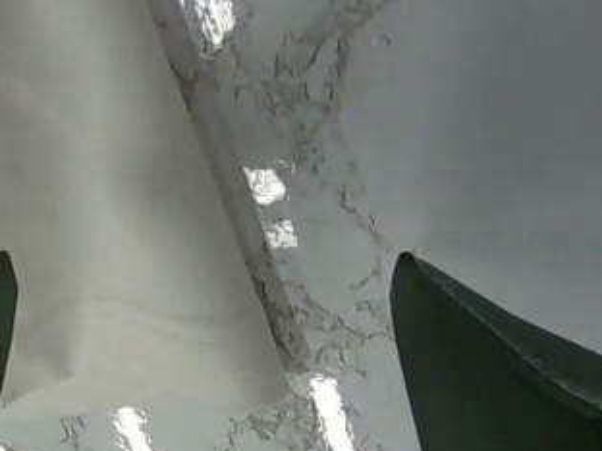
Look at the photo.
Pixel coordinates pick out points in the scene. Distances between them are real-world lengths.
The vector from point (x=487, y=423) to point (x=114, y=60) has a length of 11 cm.
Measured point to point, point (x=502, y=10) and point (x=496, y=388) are 7 cm apart.
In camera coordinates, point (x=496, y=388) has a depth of 10 cm.
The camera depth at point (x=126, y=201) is 18 cm.
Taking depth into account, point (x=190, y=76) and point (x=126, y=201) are 4 cm apart.
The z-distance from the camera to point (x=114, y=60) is 16 cm.
